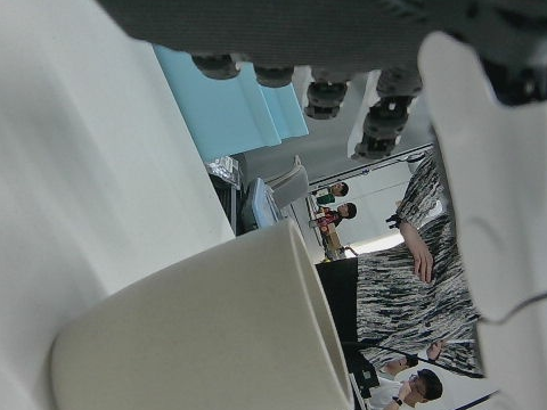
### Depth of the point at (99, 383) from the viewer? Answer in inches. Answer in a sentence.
The point at (99, 383) lies at roughly 7.5 inches from the camera.

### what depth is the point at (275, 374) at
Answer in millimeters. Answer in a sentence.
The camera sees the point at (275, 374) at a depth of 172 millimeters.

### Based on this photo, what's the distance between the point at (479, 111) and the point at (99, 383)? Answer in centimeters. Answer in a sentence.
The point at (479, 111) and the point at (99, 383) sit about 16.3 centimeters from each other.

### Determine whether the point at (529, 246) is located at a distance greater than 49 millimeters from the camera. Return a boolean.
true

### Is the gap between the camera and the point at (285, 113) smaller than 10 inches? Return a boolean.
false

